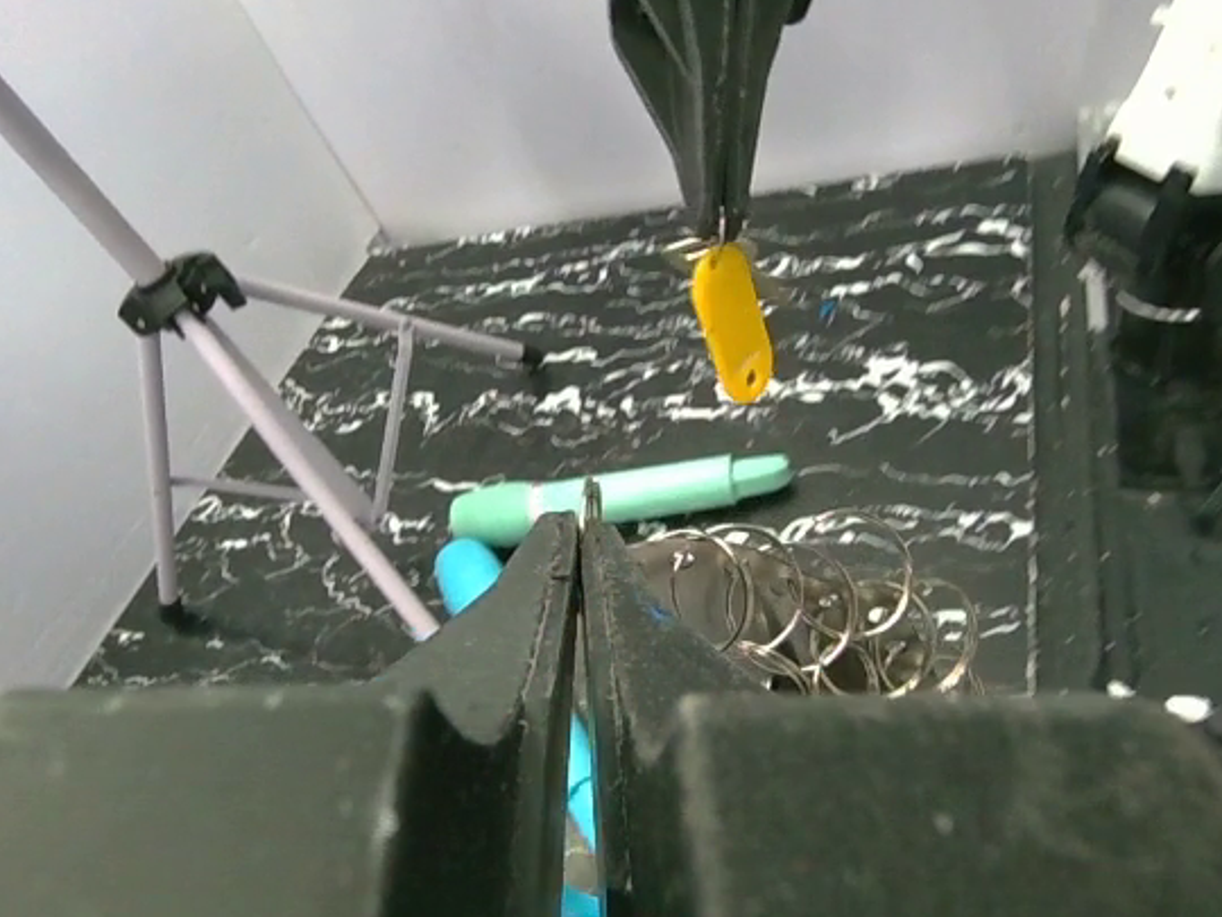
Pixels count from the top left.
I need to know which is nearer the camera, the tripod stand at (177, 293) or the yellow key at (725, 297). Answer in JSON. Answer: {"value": "yellow key"}
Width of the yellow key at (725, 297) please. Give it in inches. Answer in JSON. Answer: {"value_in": 0.7}
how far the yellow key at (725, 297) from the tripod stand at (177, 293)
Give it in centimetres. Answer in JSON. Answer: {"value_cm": 36.8}
